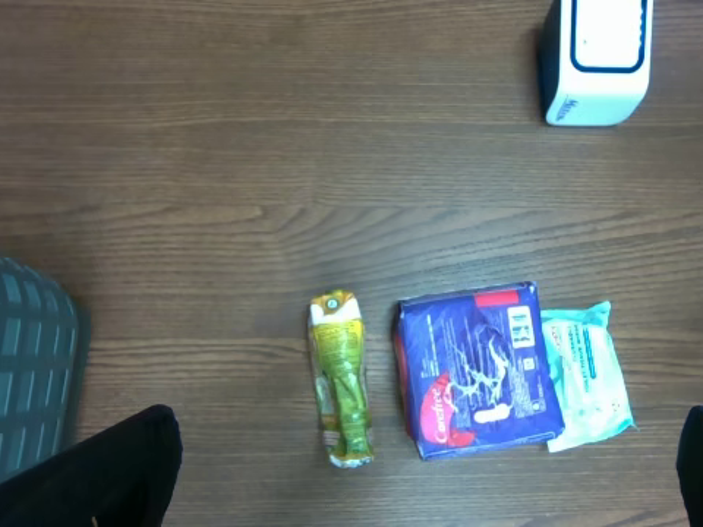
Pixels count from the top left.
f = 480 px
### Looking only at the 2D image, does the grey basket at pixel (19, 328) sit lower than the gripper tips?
no

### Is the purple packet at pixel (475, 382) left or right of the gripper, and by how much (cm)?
4.2 cm to the right

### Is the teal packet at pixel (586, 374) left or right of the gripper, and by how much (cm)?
14.4 cm to the right

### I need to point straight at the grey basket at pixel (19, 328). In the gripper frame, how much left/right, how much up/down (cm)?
26.7 cm to the left / 10.3 cm down

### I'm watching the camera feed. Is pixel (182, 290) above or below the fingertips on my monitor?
above

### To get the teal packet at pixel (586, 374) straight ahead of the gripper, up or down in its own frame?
down

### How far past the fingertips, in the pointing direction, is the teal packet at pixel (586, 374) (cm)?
26.0 cm

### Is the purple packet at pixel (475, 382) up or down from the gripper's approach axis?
down

